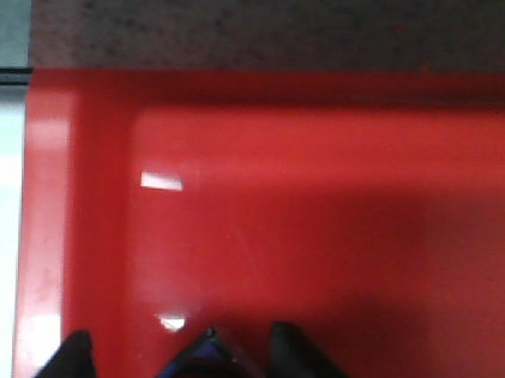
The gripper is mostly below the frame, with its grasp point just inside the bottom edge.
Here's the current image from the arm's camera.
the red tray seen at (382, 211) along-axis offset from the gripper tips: 6.6 cm
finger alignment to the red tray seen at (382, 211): 5.7 cm right, 1.0 cm up
